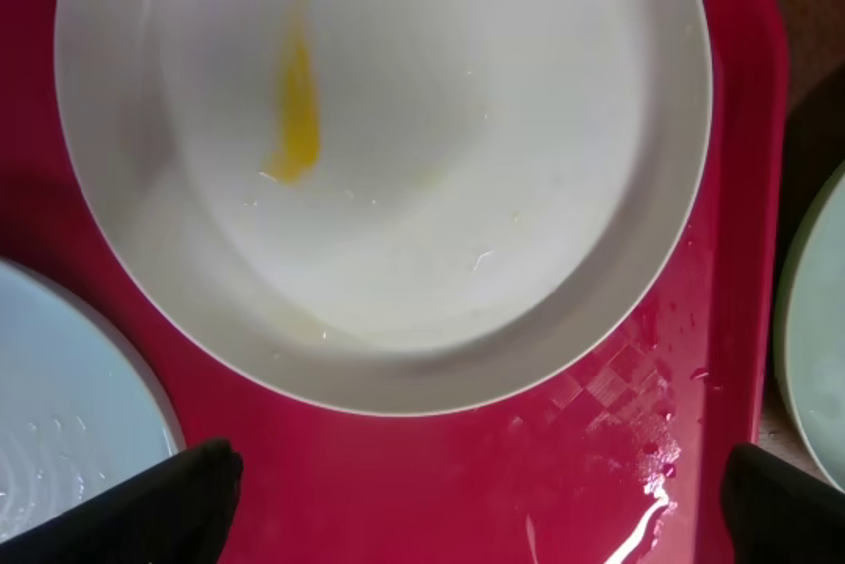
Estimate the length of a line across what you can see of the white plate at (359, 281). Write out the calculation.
Real size ~ 19.2 cm
Edge pixels: (91, 206), (689, 206)
Size in pixels = 689 - 91 = 598 px
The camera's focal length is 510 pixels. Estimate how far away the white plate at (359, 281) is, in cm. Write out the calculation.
Distance = focal length * real size / size in pixels = 510 * 19.2 / 598 = 16.4 cm
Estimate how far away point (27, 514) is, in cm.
18.6
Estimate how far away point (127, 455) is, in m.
0.185
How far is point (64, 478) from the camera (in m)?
0.185
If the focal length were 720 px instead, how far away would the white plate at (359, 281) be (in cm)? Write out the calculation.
Distance = focal length * real size / size in pixels = 720 * 19.2 / 598 = 23.1 cm
